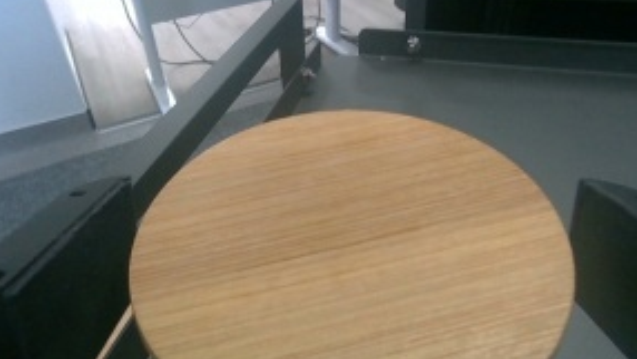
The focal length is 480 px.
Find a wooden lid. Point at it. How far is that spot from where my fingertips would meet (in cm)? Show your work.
Where the fingertips would meet: pixel (353, 194), depth ≈ 11.2 cm
Wooden lid: pixel (353, 282), depth ≈ 6.8 cm
Ahead = object depth − fingertip depth = 6.8 − 11.2 = -4.4 cm
Right of the fingertips ≈ -0.4 cm
Down from the fingertips ≈ 1.0 cm
Straight-line distance = √(ahead² + right² + down²) = √((-4.4)² + (-0.4)² + 1.0²) = 4.5 cm
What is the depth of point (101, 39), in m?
2.175
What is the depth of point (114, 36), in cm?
219.9
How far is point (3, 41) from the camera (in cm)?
135.1
